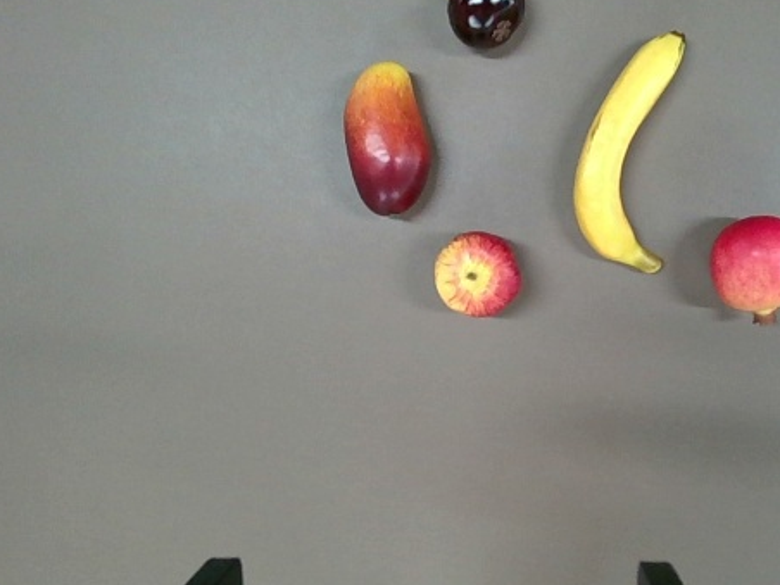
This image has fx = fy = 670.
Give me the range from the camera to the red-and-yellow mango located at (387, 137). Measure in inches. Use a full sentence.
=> The z-distance from the camera to the red-and-yellow mango located at (387, 137) is 20.8 inches.
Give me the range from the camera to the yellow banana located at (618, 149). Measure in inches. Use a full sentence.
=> The z-distance from the camera to the yellow banana located at (618, 149) is 21.0 inches.
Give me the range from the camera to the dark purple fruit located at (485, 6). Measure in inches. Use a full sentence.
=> The z-distance from the camera to the dark purple fruit located at (485, 6) is 20.0 inches.
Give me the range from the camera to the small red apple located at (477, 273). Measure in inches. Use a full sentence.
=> The z-distance from the camera to the small red apple located at (477, 273) is 21.1 inches.
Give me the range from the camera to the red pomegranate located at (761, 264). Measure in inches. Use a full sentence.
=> The z-distance from the camera to the red pomegranate located at (761, 264) is 20.0 inches.
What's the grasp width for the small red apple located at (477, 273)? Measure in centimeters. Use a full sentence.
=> The width across the small red apple located at (477, 273) works out to 6.9 centimeters.
